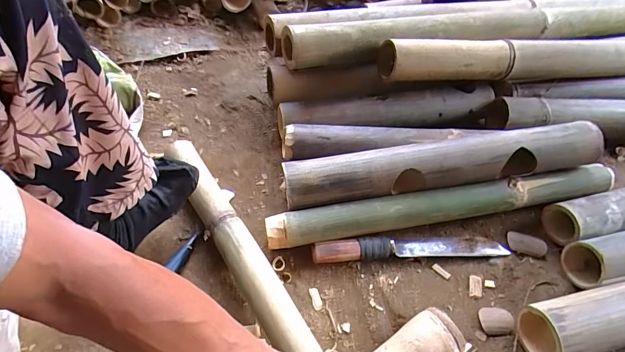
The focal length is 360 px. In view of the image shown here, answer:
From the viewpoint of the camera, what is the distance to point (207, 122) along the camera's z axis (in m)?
0.784

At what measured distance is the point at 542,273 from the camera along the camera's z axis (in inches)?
24.78

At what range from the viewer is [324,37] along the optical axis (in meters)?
0.686

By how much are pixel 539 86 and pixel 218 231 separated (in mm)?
777

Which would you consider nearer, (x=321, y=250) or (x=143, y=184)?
(x=143, y=184)

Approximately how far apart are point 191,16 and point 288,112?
1.591 feet

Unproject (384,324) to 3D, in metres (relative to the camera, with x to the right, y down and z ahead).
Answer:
(0.111, 0.229, 0.560)

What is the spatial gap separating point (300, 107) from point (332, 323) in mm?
402

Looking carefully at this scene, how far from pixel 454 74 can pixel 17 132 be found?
0.706 m

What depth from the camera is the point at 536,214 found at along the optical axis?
0.705m

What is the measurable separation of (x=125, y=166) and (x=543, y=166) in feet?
2.268

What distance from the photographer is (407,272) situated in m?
0.619

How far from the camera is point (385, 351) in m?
0.497

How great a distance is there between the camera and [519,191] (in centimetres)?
66.1

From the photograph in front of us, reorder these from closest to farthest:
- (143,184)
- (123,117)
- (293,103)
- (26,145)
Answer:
(26,145)
(123,117)
(143,184)
(293,103)

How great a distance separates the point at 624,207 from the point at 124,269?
0.789 meters

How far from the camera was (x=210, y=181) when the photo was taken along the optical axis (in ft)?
2.129

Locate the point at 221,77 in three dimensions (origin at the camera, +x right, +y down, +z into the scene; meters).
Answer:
(-0.214, -0.231, 0.851)

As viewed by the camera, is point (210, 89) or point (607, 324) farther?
point (210, 89)

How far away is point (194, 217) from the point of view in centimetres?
62.5

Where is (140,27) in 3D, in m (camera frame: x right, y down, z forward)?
(-0.436, -0.377, 0.918)

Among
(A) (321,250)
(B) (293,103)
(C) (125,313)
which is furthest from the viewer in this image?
(B) (293,103)

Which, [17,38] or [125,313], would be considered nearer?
[125,313]
